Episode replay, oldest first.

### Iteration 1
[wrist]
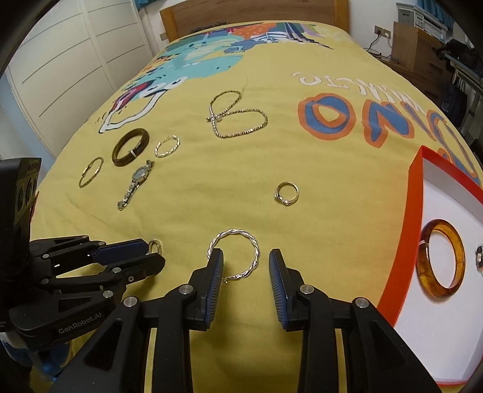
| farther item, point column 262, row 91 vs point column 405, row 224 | Point column 262, row 91. |
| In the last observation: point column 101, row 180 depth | 226 millimetres. |

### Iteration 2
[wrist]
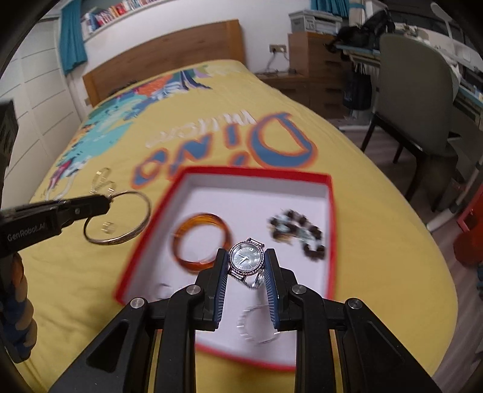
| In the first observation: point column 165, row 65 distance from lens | 636 millimetres. |
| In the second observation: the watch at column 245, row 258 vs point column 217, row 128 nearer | The watch at column 245, row 258. |
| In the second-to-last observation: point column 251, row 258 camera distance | 132 millimetres. |
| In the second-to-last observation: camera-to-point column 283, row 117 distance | 211 millimetres. |
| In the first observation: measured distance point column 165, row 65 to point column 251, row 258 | 954 millimetres. |
